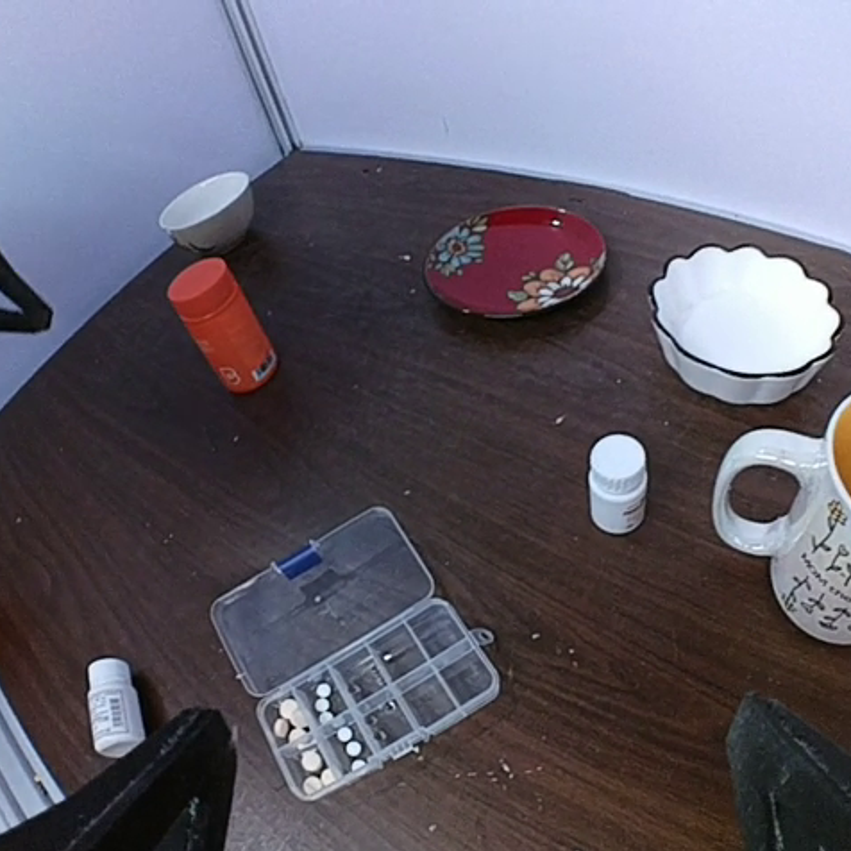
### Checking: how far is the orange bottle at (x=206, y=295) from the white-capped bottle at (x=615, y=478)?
314 millimetres

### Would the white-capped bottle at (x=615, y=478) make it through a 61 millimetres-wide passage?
yes

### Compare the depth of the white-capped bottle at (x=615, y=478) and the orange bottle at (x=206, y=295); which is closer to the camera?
the white-capped bottle

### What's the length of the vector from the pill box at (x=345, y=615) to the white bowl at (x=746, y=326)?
343 millimetres

